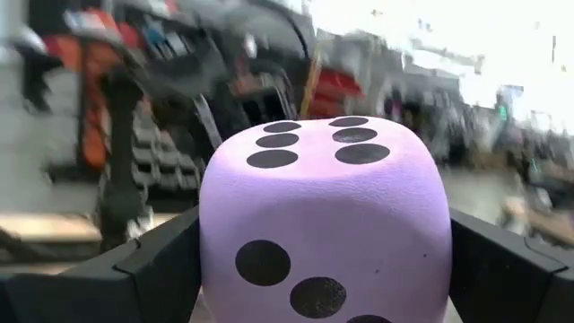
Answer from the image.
Question: How far does the camera sit from point (466, 277)? Give it in meters. Answer in JSON.
Answer: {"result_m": 0.080}

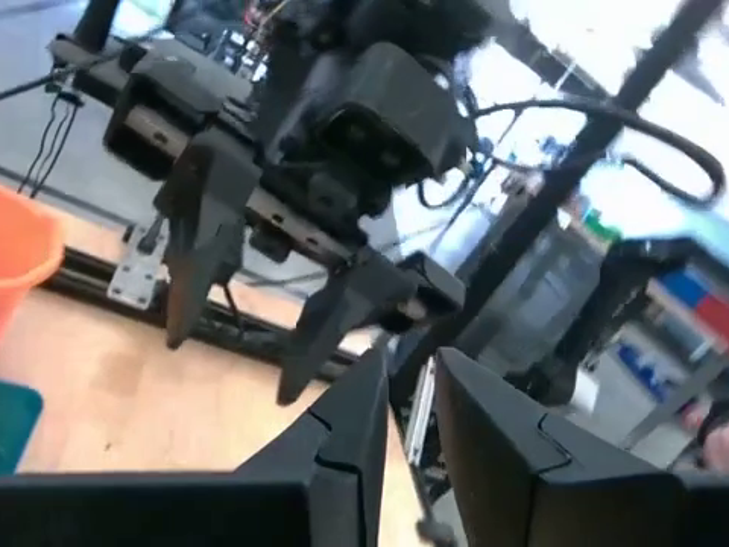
Question: How far does the camera sit from point (460, 442)? Give it in meters. Answer in JSON.
Answer: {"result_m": 0.085}

